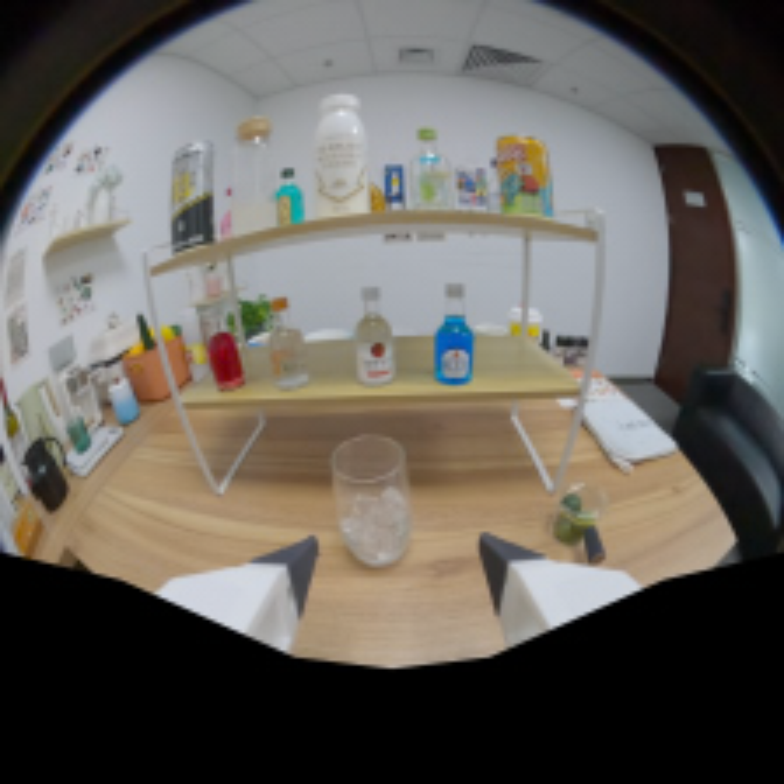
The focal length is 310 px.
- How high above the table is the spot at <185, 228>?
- It's 0.358 metres up.
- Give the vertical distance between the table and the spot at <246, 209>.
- It's 0.356 metres up.
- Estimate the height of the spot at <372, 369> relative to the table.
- It's 0.180 metres up.
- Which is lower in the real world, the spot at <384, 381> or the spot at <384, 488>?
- It's the spot at <384, 488>.
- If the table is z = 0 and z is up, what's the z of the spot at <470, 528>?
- Its height is 0.000 metres.
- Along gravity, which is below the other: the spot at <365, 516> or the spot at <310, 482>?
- The spot at <310, 482> is lower.
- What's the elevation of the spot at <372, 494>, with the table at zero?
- It's 0.120 metres up.
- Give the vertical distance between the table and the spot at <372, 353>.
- Its height is 0.196 metres.
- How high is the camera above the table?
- The camera is at 0.293 metres.
